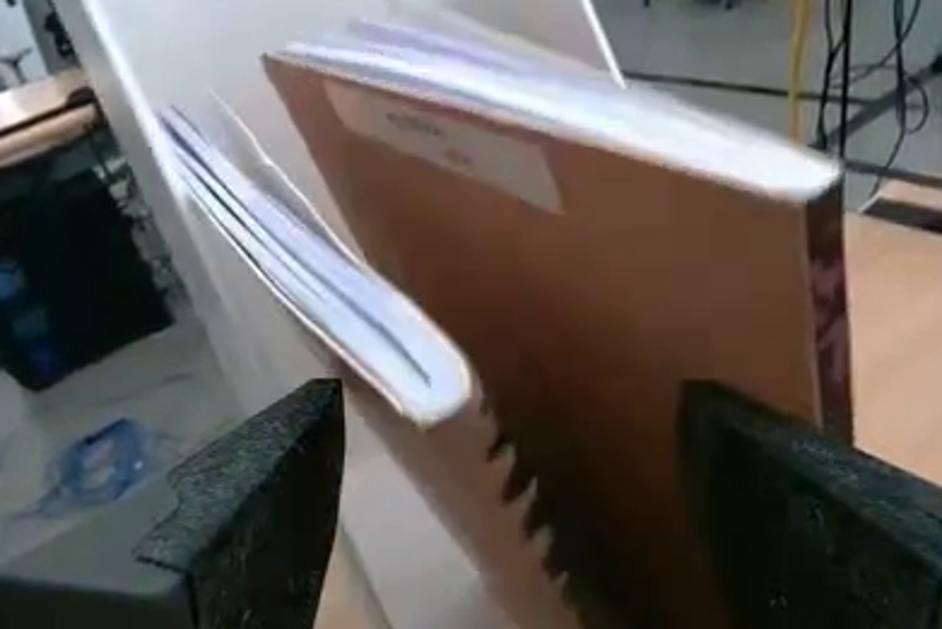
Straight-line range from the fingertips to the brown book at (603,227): 0.03 m.
